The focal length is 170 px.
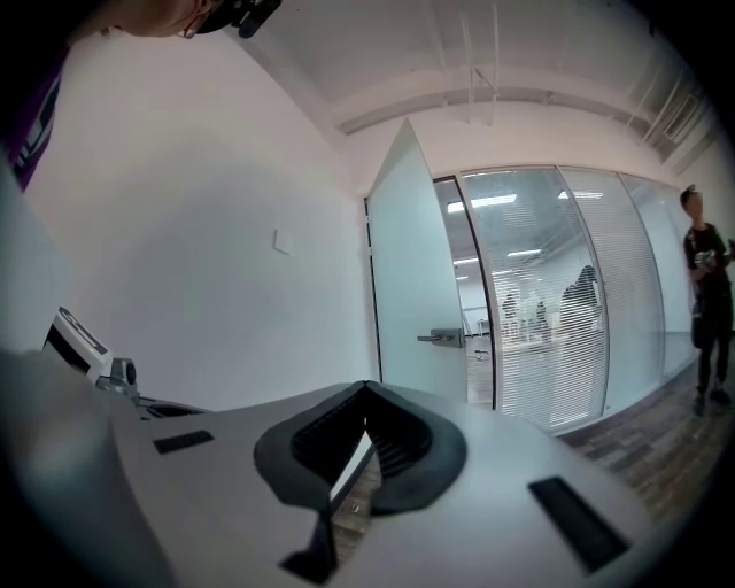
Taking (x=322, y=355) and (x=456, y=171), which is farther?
(x=456, y=171)

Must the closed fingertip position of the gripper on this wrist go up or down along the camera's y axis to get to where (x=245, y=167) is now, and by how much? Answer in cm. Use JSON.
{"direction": "up", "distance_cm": 55.0}

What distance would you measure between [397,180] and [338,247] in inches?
24.45

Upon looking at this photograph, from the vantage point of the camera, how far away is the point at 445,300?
2.553ft

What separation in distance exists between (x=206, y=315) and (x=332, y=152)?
154.8cm

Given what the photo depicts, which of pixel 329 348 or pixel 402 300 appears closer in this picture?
pixel 329 348

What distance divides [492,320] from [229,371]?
1.477 m

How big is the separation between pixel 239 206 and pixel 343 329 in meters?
0.854

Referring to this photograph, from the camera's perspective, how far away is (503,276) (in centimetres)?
109.6

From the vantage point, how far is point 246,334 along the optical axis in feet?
1.612

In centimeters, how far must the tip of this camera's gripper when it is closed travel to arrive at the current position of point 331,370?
89.2

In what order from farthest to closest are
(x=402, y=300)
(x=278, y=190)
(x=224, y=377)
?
(x=402, y=300) → (x=278, y=190) → (x=224, y=377)

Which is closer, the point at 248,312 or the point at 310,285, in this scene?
the point at 248,312

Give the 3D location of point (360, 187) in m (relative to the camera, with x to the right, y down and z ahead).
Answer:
(-0.073, -1.088, 1.608)

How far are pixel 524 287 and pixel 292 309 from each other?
1.525 metres

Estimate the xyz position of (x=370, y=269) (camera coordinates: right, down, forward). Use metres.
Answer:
(0.028, -0.220, 1.531)

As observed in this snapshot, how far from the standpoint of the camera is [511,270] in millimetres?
1076

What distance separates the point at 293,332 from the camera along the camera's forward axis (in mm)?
688

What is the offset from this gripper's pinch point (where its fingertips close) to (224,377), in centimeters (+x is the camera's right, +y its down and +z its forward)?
(-41.1, 19.2, 28.7)

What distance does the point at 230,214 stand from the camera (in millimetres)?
461

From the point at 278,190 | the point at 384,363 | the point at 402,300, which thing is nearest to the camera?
the point at 278,190

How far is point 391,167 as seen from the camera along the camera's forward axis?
1.104 m

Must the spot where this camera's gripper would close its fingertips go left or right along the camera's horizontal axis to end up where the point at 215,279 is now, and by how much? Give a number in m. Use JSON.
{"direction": "left", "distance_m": 0.441}

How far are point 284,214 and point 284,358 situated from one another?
2.052 feet

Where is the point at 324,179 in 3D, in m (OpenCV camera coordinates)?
(-0.299, -0.801, 1.067)

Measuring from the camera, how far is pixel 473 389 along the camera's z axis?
3.533ft

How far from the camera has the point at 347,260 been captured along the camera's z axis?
4.108 feet
